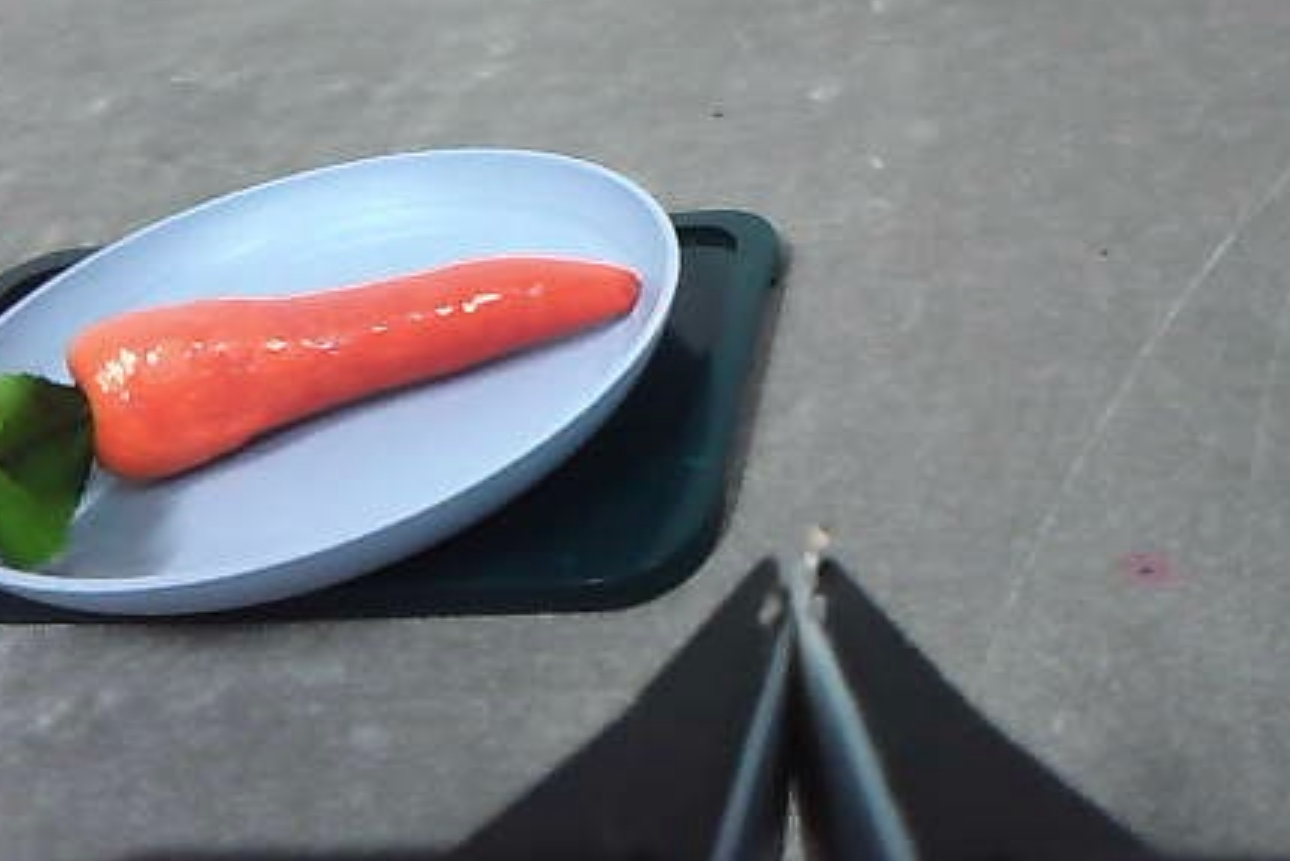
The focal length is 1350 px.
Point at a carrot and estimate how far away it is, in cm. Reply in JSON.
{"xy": [193, 379], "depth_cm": 32.6}
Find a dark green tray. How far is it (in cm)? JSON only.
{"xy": [622, 523], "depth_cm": 31.3}
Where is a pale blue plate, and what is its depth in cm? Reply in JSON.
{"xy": [367, 484], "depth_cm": 33.2}
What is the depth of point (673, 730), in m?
0.093
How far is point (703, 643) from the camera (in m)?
0.108
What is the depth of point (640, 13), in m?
0.602
